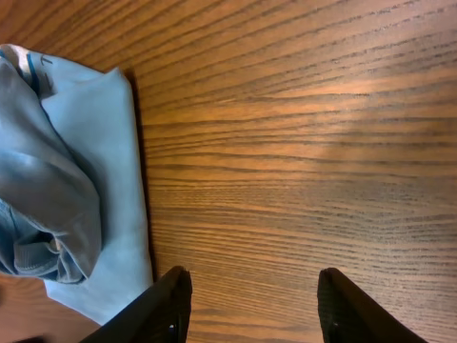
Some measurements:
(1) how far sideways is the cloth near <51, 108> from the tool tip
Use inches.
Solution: 6.1 to the left
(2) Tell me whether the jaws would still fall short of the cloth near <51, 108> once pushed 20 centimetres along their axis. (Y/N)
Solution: N
